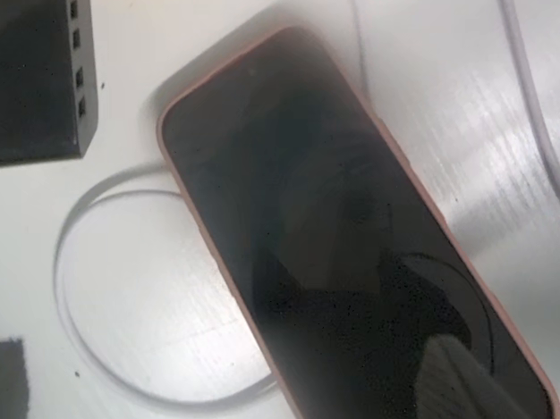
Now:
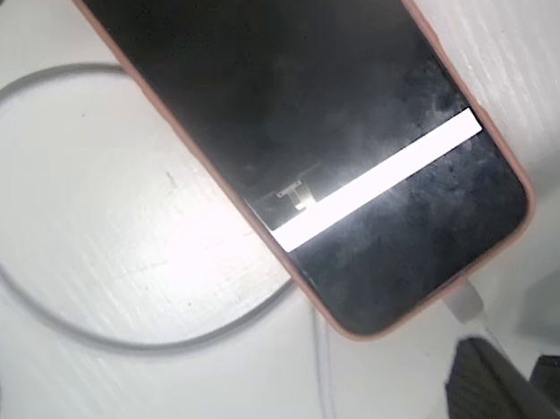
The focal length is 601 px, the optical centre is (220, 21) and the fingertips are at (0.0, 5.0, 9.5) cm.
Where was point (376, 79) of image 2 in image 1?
[364, 214]
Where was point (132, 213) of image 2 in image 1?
[186, 289]
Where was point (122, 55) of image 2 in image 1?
[185, 189]
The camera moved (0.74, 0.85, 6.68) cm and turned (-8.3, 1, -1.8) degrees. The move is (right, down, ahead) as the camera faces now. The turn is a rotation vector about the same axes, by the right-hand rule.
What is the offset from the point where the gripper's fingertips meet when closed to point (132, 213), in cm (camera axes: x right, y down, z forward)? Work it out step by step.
Match in image 1: (186, 289)
Lens distortion: small
Without the rotation = (186, 289) rotated by (8.3, -1, 1.8) degrees = (171, 189)
Shift in x = 171 − 132 = 39 px
Pixels from centre = 171 − 220 = -49 px
Depth = (focal length × move right − pixels from centre × move ahead) / shift = (601 × 0.74 − (-49) × 6.68) / 39 = (444.74 − (-327.32)) / 39 = 772.06 / 39 = 19.8 cm
Right of the camera ≈ -2.9 cm
Down from the camera ≈ 5.9 cm
From the fingertips = (right, down, depth) − fingertips = (-2.9, 5.9, 19.8) − (0.0, 5.0, 9.5) = (-2.9, 0.9, 10.3) cm
Would closing now pinch that exact spot? no
